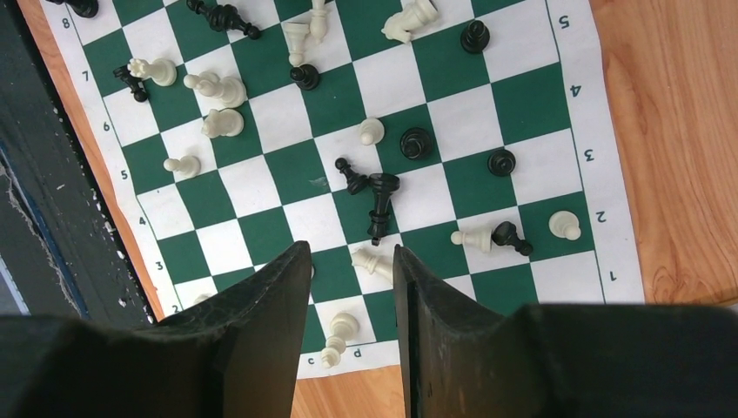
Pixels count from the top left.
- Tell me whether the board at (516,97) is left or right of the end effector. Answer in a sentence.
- Relative to the gripper, the board at (516,97) is on the right.
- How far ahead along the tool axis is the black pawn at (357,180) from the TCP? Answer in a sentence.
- For the fingertips to be even with the black pawn at (357,180), the arm must advance 3.1 in.
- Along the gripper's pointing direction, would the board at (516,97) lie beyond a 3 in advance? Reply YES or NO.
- YES
